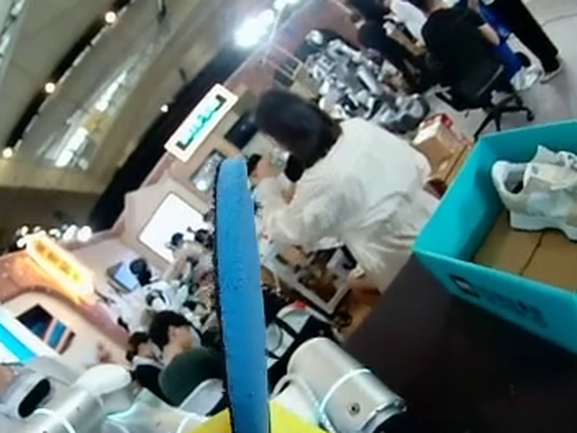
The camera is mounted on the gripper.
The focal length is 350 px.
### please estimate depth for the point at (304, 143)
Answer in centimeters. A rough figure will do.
108 centimeters

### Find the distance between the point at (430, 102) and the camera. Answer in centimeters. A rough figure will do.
402 centimeters

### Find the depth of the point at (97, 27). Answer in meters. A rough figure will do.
4.55 meters

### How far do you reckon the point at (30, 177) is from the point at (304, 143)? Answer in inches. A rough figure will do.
238 inches

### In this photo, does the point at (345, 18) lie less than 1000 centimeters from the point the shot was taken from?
yep

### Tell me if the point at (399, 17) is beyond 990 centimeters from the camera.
nope

